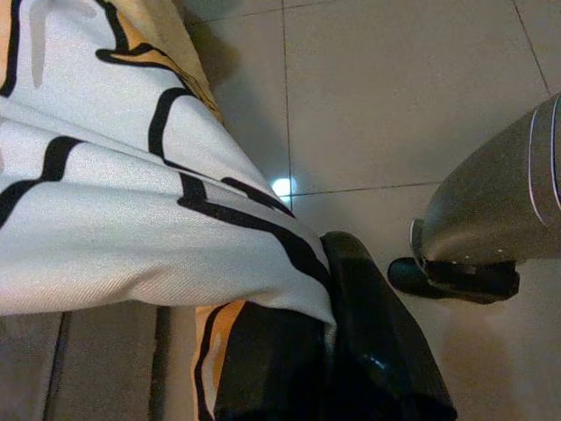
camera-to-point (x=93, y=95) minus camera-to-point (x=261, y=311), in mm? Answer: 44 mm
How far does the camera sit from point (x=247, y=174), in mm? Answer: 87 mm
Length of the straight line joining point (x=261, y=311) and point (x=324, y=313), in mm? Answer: 11 mm
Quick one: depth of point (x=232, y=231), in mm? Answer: 64 mm
